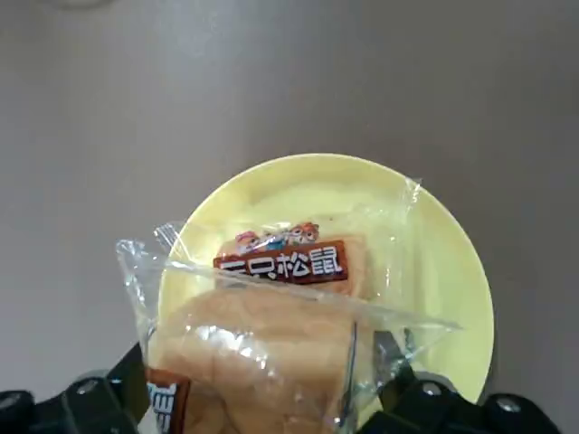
Q: In terms of distance to the camera, which is greater: the yellow plate near (451, 299) or the spot at pixel (422, 392)?
A: yellow plate near (451, 299)
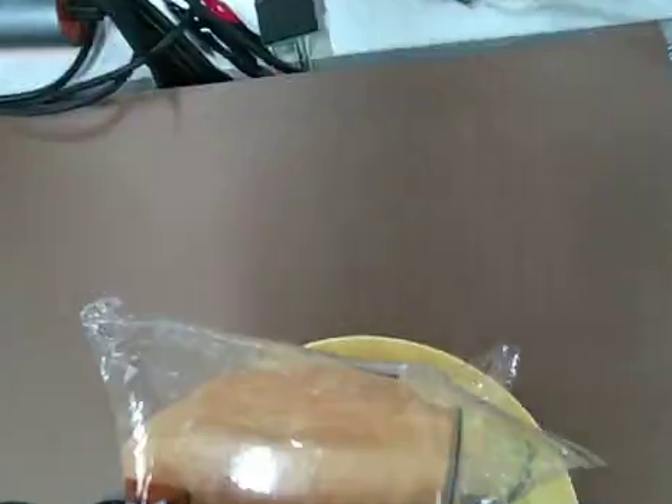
Q: In terms of distance to the camera, which is greater: the spot at pixel (653, 341) or the bread pack near (285, 462)?
A: spot at pixel (653, 341)
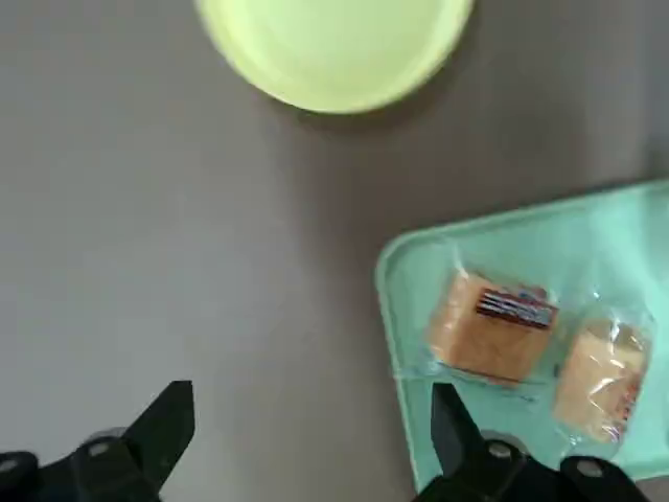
Q: In terms of distance to the camera, which is greater: the spot at pixel (138, 358) or the yellow plate near (335, 47)?
A: spot at pixel (138, 358)
